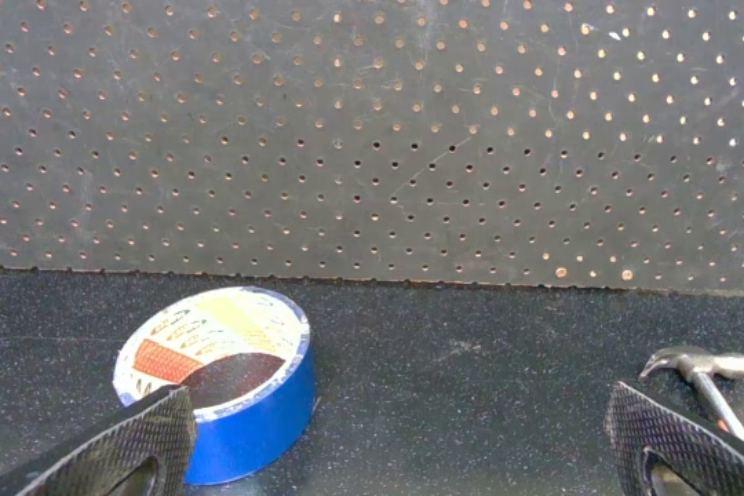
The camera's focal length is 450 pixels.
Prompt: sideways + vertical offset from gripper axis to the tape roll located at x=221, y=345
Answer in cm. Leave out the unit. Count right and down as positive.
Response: (-11.1, 10.3)

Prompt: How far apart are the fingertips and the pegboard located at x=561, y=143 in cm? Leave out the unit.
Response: 25.2

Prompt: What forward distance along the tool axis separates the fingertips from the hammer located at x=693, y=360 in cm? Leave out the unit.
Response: 13.9

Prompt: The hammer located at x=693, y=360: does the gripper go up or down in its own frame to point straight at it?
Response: down

